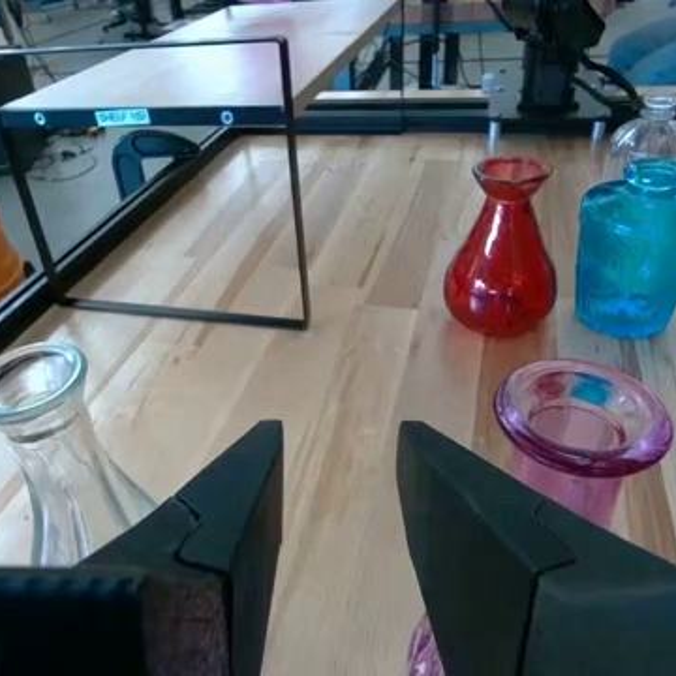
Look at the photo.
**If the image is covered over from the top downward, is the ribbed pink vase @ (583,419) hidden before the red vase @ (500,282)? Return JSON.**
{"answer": "no"}

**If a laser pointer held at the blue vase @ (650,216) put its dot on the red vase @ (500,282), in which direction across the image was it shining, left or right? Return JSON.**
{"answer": "left"}

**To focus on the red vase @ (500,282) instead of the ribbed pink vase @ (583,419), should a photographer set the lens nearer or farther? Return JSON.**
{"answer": "farther"}

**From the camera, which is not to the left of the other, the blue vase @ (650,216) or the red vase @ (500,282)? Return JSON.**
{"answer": "the blue vase"}

